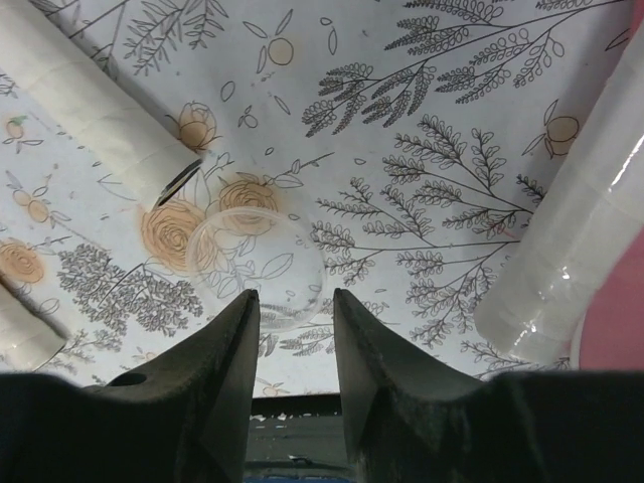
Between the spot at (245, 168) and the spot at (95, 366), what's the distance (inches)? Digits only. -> 7.1
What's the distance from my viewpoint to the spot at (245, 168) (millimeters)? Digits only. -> 178
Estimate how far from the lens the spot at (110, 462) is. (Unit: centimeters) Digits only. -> 4.1
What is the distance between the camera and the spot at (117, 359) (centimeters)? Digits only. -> 25.8
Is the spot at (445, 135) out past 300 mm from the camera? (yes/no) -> No
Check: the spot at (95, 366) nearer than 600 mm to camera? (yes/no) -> Yes
